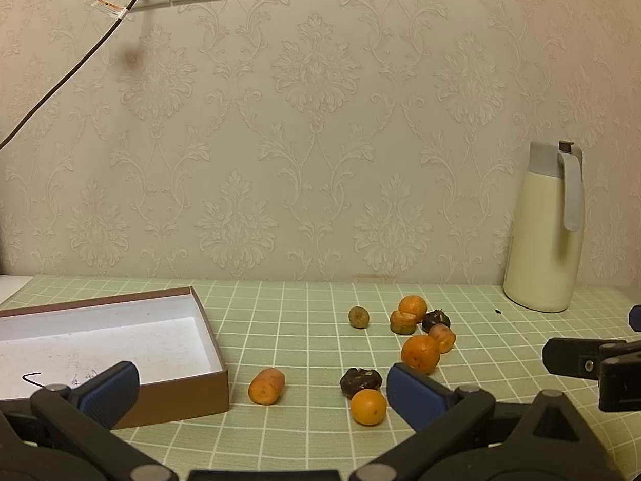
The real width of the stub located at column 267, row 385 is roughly 3.1 centimetres.
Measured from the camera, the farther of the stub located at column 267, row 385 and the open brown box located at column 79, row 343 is the open brown box.
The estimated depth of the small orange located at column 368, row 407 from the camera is 30.9 centimetres.
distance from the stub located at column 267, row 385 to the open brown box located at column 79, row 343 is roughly 26.3 centimetres
